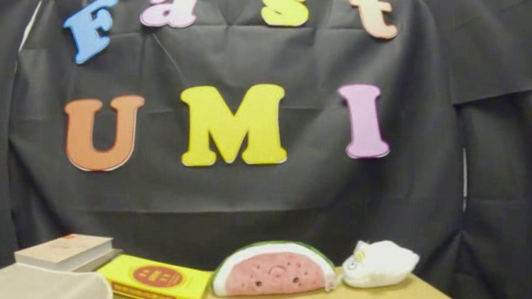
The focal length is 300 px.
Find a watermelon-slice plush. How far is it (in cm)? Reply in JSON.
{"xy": [273, 271], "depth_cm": 65.7}
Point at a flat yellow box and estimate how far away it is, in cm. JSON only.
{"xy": [157, 282], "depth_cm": 62.5}
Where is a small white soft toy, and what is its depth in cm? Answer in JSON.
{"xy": [381, 264], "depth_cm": 64.2}
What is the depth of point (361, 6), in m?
1.021
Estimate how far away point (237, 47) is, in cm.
101.1
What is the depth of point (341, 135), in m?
1.004
